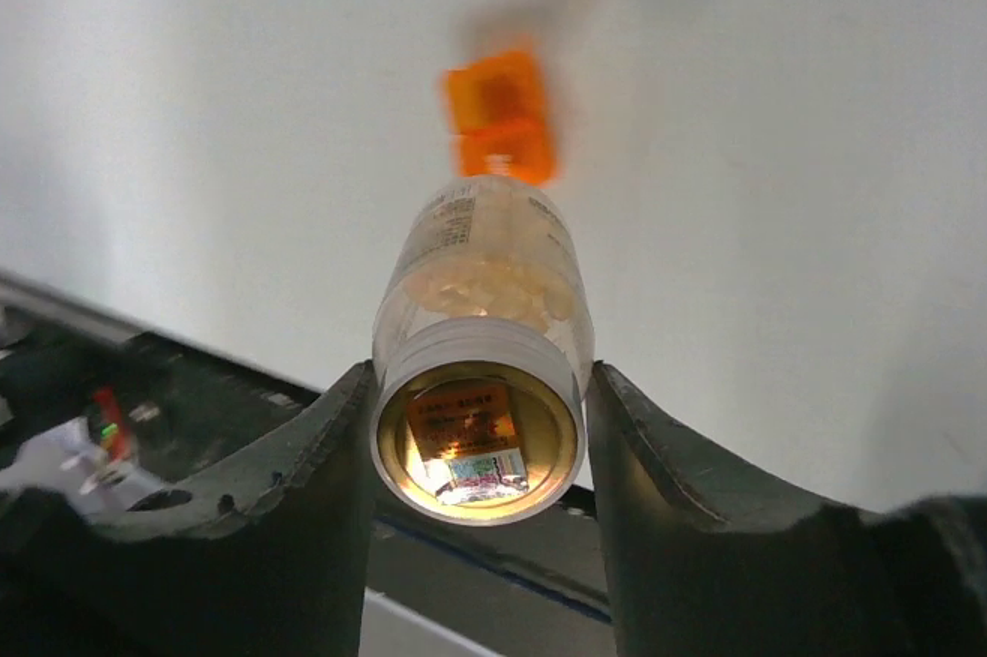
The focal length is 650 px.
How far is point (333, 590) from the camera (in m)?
0.092
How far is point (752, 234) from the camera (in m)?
0.265
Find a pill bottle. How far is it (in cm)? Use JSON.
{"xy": [482, 326], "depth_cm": 12.0}
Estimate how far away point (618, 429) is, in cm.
10.3
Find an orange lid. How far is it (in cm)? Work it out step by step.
Location: (495, 93)
Opposite edges: (456, 131), (544, 113)
Span in the image = √((544 - 456)² + (131 - 113)²) = 90 px
Physical span ≈ 4.0 cm
Depth = focal length × physical span / span in the image = 650 × 4.0 / 90 = 28.9 cm
